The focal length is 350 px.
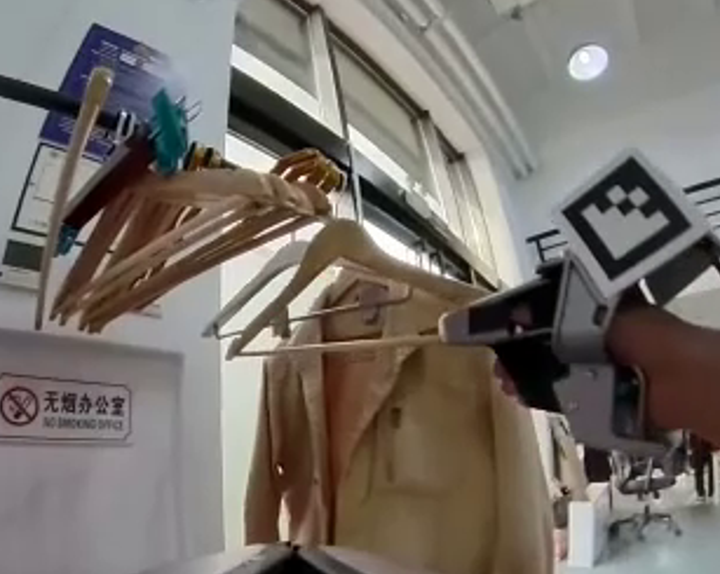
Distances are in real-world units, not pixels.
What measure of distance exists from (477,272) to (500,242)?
963 mm

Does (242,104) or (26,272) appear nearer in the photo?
(26,272)

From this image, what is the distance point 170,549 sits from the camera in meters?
0.479

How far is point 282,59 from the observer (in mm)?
2420

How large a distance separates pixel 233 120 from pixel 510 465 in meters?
1.678

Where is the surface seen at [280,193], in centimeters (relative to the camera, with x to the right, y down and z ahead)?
(-5.7, -7.1, 26.4)

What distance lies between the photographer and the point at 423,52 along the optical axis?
3.581 meters

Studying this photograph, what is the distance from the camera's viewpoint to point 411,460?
0.470 meters

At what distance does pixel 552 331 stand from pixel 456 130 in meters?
4.731

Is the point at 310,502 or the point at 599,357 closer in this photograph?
the point at 599,357

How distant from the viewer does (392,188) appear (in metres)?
2.349

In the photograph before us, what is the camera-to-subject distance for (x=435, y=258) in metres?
2.687

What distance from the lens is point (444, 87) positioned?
12.725 ft

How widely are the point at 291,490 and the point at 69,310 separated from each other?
1.637ft

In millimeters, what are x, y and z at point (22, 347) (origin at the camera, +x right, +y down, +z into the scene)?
(-553, 72, 422)

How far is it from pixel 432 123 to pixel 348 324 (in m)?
4.171

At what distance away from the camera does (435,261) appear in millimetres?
2685

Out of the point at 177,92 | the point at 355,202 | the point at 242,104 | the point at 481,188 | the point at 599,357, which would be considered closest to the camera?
the point at 599,357

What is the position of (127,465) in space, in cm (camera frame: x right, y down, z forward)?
(-41.3, 30.9, 49.1)

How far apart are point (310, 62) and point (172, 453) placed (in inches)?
116.97

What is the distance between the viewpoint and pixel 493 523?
38.6cm

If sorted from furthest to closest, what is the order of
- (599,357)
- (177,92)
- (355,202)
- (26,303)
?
(355,202), (177,92), (26,303), (599,357)

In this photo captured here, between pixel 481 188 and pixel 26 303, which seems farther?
pixel 481 188
